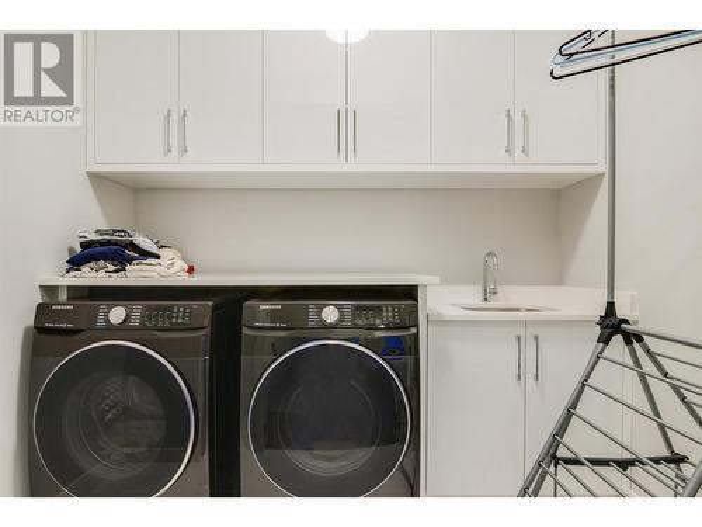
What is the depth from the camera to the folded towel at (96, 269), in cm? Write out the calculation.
Opposite edges: (65, 269), (126, 269)
Physical size parallel to the image plane ≈ 23.6 cm
Apparent size = 126 − 65 = 61 px
Focal length ≈ 430 px
Distance from the camera = focal length × physical size / apparent size = 430 × 23.6 / 61 = 166.4 cm
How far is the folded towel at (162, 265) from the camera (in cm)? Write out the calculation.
Opposite edges: (125, 268), (193, 268)
Physical size parallel to the image plane ≈ 27.3 cm
Apparent size = 193 − 125 = 68 px
Distance from the camera = focal length × physical size / apparent size = 430 × 27.3 / 68 = 172.6 cm
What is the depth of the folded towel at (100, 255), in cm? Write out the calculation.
Opposite edges: (66, 261), (142, 256)
Physical size parallel to the image plane ≈ 30.0 cm
Apparent size = √((142 − 66)² + (261 − 256)²) = 76 px
Distance from the camera = focal length × physical size / apparent size = 430 × 30.0 / 76 = 169.7 cm
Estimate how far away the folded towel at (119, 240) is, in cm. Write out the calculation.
Opposite edges: (76, 236), (159, 245)
Physical size parallel to the image plane ≈ 34.1 cm
Apparent size = √((159 − 76)² + (245 − 236)²) = 83 px
Distance from the camera = focal length × physical size / apparent size = 430 × 34.1 / 83 = 176.7 cm
